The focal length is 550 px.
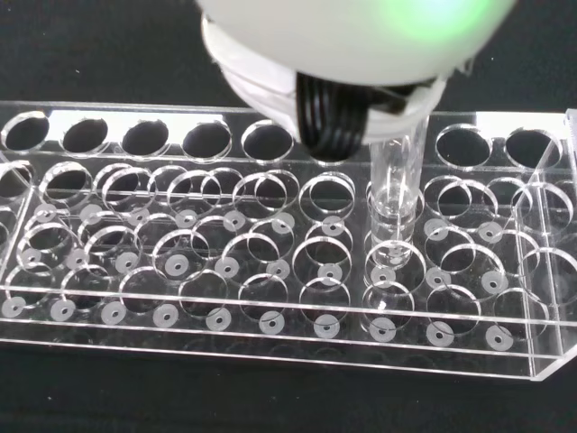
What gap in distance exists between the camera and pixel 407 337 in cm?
23.5

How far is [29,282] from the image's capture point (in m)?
0.259

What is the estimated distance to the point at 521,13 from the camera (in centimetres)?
32.8

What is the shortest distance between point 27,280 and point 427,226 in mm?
188

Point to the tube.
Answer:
[396, 185]

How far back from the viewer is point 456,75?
0.310 meters

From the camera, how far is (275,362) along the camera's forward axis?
237 mm

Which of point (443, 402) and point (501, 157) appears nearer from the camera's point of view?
point (501, 157)

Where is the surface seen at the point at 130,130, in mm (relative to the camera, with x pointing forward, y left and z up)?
(230, 67, 36)

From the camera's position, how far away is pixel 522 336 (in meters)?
0.231

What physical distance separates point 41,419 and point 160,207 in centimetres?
10.6

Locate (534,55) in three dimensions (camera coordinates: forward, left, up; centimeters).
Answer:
(31.1, -13.6, 9.1)

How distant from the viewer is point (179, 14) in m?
0.346

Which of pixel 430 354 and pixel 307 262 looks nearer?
pixel 430 354

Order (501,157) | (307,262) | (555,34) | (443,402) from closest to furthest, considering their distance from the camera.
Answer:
(501,157) < (443,402) < (307,262) < (555,34)

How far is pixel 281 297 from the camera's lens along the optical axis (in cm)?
24.8

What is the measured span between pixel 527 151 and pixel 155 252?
0.192 m

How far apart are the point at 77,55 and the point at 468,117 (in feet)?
0.793
